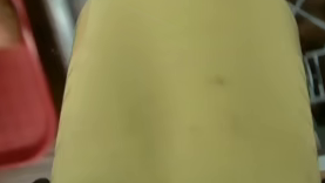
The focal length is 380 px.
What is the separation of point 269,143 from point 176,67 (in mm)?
24

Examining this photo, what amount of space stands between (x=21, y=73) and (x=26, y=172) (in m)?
0.102

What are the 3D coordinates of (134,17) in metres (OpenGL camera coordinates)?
(-0.006, 0.017, -0.088)

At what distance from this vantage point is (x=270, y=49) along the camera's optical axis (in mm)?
86

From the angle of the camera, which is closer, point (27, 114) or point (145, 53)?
point (145, 53)

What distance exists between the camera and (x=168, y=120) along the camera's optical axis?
0.075m

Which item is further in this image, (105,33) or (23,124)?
(23,124)

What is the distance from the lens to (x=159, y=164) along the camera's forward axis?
72mm

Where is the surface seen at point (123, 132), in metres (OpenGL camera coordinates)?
(-0.008, -0.008, -0.077)

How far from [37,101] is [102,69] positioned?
0.968ft

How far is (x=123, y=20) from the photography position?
0.090 metres

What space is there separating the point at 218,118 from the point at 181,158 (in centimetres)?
1.1

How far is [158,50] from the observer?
8.2cm

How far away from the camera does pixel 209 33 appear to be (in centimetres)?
8.3

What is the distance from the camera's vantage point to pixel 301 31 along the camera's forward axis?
0.283 m

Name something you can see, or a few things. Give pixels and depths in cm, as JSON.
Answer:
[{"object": "small yellow plastic cup", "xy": [186, 83], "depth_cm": 7.8}]

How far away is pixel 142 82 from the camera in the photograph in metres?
0.080

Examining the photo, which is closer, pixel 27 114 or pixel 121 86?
pixel 121 86
